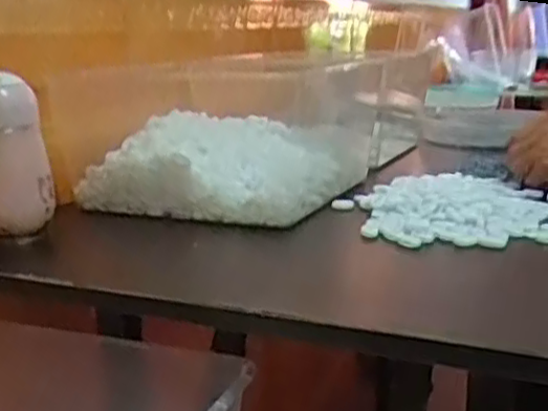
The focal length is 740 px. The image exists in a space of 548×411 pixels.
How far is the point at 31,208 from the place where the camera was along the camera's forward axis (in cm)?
66.1

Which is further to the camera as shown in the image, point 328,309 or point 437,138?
point 437,138

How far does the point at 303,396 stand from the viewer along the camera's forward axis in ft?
4.228

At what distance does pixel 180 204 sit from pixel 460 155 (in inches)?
23.35

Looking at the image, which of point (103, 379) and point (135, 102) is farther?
point (135, 102)

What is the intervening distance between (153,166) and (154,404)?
0.744 feet

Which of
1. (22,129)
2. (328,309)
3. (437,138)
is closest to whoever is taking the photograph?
(22,129)

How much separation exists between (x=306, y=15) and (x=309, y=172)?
63.4cm

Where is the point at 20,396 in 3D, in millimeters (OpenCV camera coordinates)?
(-238, 180, 688)

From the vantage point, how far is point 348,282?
0.709 meters

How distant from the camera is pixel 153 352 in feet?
2.098

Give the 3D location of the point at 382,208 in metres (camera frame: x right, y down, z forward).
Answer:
(0.105, 0.003, 0.715)

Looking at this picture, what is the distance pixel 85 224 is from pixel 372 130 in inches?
16.78

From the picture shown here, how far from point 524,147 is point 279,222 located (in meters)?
0.331

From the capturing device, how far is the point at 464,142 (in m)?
1.186

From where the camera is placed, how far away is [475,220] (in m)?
0.670

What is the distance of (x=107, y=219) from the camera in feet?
2.484

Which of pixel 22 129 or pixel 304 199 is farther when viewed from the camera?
pixel 304 199

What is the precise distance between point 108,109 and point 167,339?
303mm

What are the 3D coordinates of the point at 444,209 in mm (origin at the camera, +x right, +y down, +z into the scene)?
(158, 3, 690)

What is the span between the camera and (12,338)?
0.663 m

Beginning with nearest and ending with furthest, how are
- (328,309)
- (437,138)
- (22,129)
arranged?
(22,129)
(328,309)
(437,138)

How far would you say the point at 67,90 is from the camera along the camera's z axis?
2.689 ft
